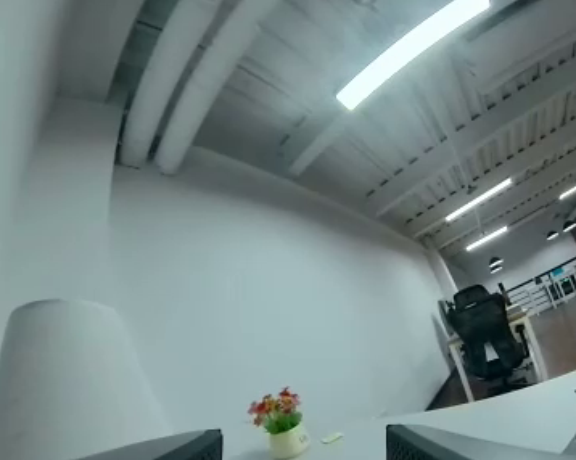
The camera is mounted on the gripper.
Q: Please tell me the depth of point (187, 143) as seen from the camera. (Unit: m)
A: 1.56
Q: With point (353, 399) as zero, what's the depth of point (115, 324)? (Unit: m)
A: -1.26
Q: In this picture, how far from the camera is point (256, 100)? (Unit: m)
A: 2.08
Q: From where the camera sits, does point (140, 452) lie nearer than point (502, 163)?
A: yes
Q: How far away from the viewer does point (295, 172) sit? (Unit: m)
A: 2.53
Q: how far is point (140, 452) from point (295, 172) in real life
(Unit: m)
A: 2.57
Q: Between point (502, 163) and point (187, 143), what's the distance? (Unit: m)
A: 4.70
